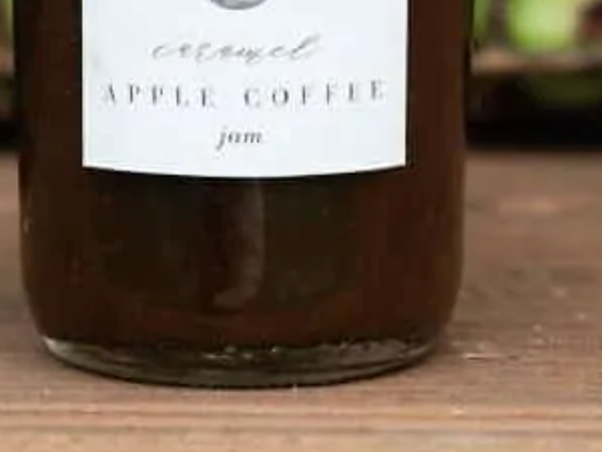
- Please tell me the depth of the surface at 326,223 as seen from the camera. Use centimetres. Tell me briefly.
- About 42.5 cm from the camera.
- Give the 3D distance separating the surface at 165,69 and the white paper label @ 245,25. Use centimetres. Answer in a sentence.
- I get 1.3 cm.
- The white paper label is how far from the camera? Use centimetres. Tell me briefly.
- Close to 42.4 cm.
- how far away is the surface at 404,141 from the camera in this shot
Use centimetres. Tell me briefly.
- Around 43.2 cm.
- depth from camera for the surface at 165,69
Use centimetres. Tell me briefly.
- Close to 42.4 cm.
